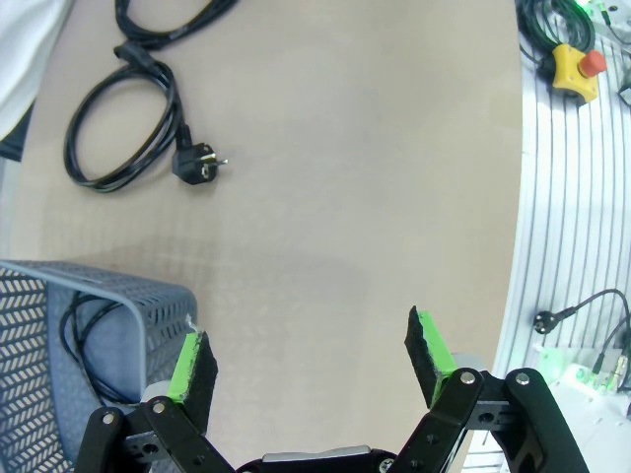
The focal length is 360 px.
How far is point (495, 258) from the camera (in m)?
0.327
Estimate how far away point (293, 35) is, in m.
0.333
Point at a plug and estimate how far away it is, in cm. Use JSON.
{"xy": [195, 163], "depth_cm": 30.7}
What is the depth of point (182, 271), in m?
0.338
